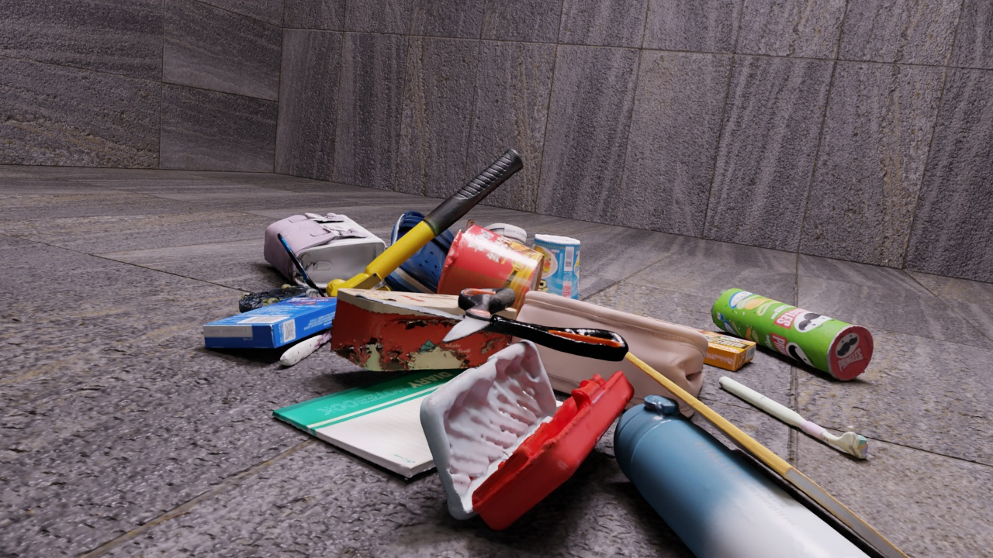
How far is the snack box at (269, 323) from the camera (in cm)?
76.0
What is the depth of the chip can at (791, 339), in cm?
97.7
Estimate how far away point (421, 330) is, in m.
0.65
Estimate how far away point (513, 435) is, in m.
0.46
